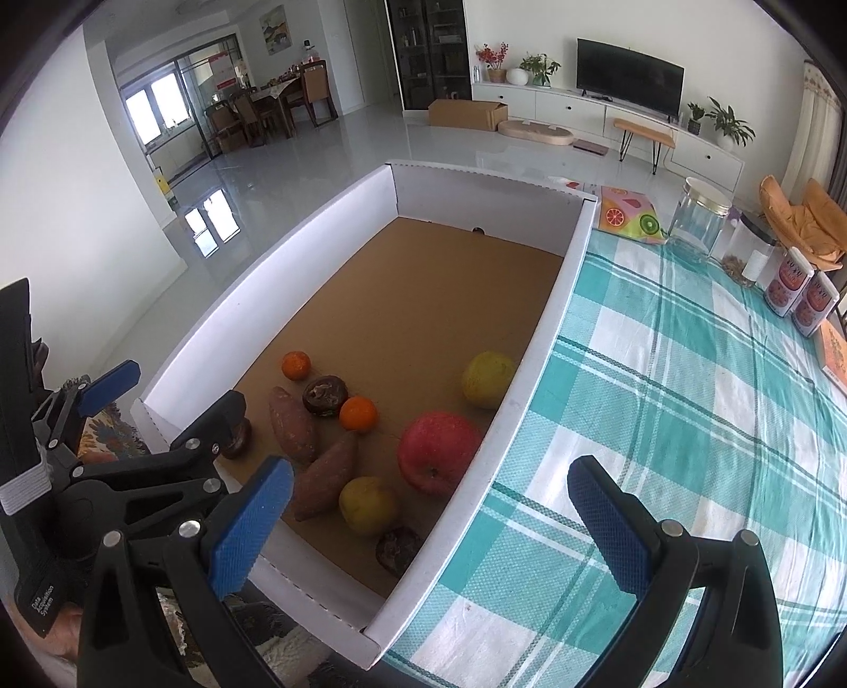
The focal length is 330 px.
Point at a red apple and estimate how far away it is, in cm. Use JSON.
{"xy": [439, 452], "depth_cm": 21.9}
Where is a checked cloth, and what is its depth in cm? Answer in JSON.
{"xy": [661, 423], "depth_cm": 26.8}
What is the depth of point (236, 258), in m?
1.537
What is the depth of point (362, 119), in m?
2.834
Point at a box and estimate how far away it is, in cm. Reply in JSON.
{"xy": [456, 196], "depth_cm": 41.5}
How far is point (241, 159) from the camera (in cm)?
283.6
